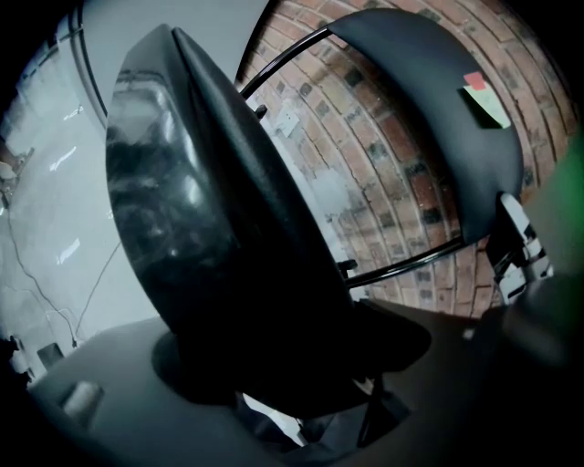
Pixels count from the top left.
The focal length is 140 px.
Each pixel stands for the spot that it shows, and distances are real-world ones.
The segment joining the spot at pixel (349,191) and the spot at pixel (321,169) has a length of 11.2 centimetres.
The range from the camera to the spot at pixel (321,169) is 40.0 centimetres.
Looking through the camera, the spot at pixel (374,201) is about 32.9 centimetres away.
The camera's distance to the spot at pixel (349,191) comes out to 36.8 centimetres.
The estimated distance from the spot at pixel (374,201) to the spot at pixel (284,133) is 37.5 centimetres.
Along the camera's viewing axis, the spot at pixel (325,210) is 47.0 centimetres out.
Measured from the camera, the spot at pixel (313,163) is 40.9 centimetres away.
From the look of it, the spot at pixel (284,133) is 42.3 centimetres from the camera.
